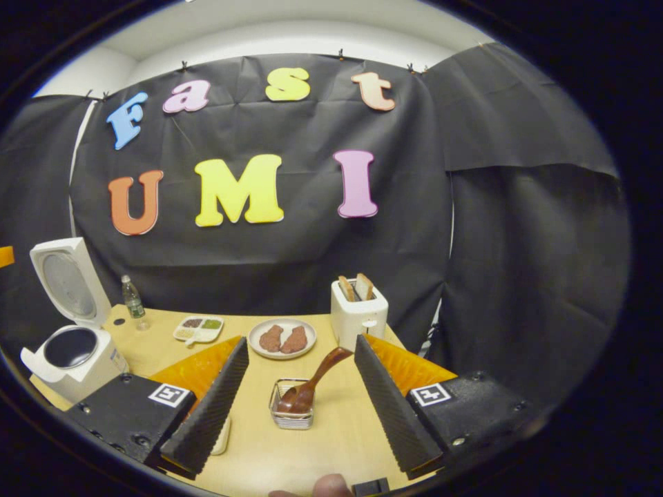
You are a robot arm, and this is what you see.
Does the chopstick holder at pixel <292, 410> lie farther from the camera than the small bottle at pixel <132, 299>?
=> Nope.
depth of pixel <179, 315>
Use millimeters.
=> Somewhere near 686 millimeters.
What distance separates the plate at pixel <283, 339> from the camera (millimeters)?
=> Depth: 604 millimeters.
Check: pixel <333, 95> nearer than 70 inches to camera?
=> Yep.
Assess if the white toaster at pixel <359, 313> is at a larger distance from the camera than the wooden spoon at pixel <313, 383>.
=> Yep.
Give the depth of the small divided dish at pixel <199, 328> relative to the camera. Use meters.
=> 0.608 meters from the camera.
